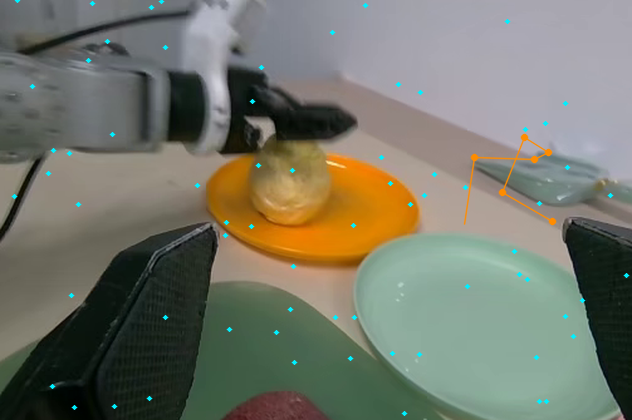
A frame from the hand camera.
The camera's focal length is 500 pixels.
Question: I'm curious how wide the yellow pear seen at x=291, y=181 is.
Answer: 73 millimetres

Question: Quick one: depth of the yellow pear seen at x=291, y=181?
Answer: 406 millimetres

